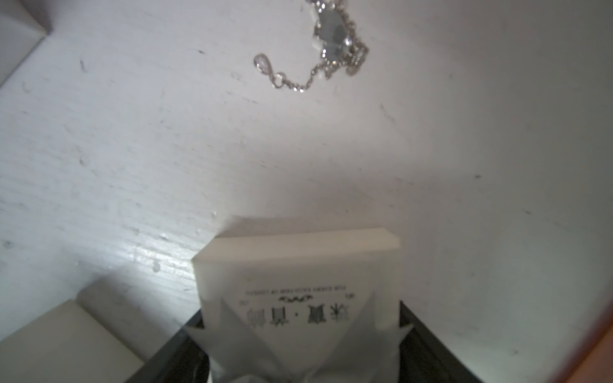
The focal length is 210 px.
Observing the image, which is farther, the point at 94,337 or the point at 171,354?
the point at 94,337

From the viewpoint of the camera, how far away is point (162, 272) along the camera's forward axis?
0.094 m

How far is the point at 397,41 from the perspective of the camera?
3.22 inches

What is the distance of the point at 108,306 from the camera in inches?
3.78

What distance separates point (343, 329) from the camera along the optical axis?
71mm

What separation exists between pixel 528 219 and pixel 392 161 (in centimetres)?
6.5

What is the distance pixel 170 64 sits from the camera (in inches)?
3.20

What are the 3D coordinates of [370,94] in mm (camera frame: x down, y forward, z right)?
(-35, 84, 26)

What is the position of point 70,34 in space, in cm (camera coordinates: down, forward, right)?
(-5.3, 7.9, -8.7)

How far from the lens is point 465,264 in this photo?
0.311 feet

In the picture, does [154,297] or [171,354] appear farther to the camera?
[154,297]

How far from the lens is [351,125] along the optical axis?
86 millimetres

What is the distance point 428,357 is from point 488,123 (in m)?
0.084

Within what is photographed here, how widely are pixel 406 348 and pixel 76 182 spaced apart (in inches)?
5.60

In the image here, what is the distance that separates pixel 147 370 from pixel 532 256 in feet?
0.492

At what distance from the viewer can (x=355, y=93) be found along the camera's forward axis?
3.32 inches

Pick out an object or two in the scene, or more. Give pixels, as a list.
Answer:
- silver necklace (331, 50)
